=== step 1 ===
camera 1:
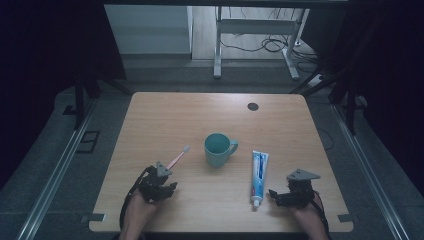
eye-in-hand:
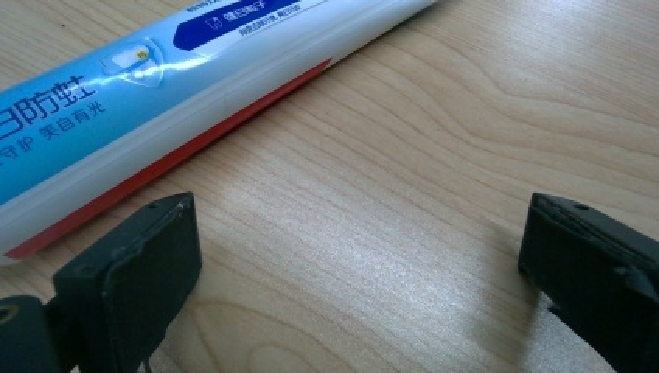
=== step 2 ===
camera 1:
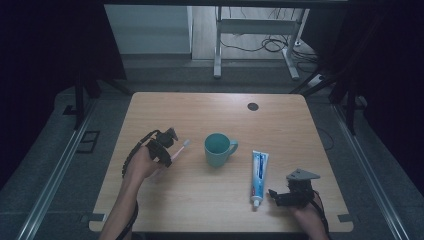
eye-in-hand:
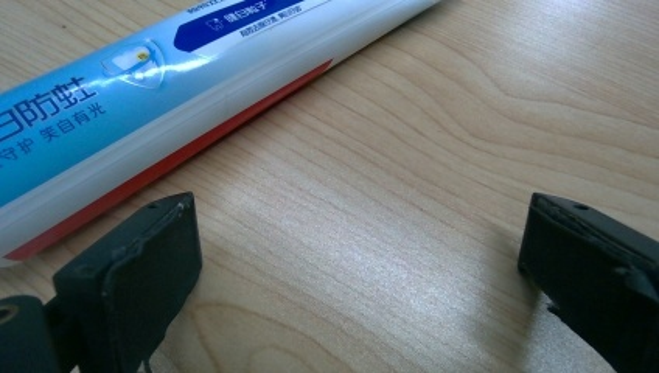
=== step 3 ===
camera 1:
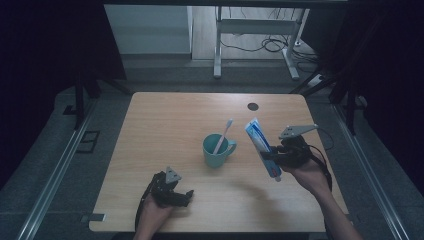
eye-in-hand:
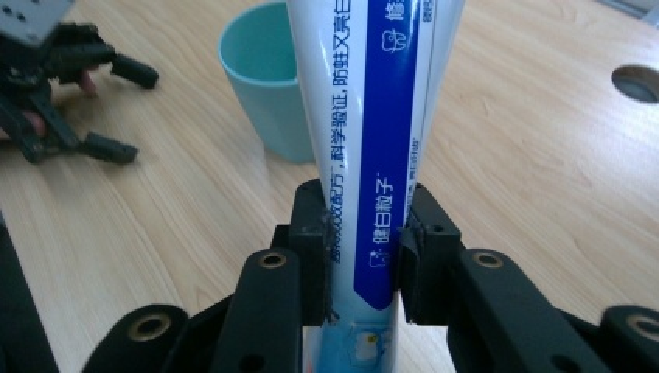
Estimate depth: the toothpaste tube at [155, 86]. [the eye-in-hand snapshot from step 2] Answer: I'd say 91 millimetres.
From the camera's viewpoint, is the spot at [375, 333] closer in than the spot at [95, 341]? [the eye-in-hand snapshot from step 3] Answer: yes
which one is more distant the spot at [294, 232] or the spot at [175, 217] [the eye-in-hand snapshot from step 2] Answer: It's the spot at [294, 232].
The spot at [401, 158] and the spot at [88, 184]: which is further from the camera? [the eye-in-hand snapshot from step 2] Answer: The spot at [401, 158] is farther.
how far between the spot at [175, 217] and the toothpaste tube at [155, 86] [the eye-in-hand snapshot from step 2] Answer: About 40 millimetres.
